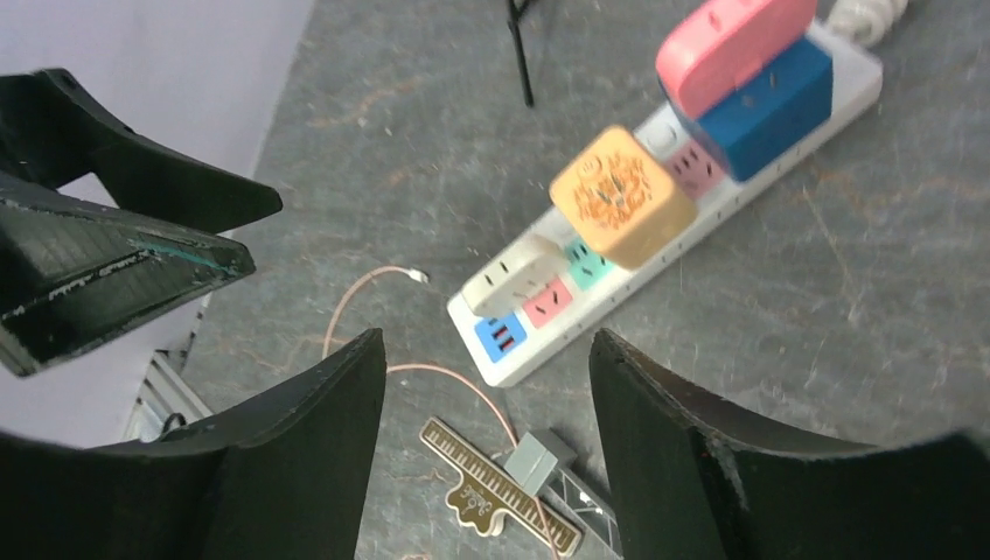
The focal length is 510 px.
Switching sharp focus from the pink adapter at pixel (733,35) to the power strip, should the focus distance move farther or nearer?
farther
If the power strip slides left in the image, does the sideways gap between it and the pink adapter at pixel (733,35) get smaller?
no
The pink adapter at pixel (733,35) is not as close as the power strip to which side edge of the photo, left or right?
left
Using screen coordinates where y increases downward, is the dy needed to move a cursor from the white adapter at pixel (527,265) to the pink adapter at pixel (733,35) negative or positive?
negative
